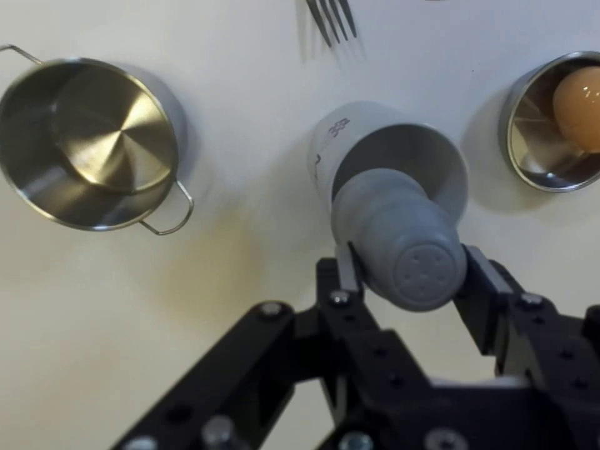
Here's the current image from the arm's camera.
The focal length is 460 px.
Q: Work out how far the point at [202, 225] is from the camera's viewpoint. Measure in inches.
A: 13.4 in, roughly.
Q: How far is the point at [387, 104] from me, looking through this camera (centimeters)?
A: Approximately 31.8 cm.
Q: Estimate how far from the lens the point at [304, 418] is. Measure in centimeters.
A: Roughly 41.0 cm.
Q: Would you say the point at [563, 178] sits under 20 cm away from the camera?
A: no
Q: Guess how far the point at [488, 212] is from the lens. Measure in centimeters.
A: It's roughly 35.2 cm from the lens.
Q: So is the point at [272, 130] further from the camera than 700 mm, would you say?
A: no
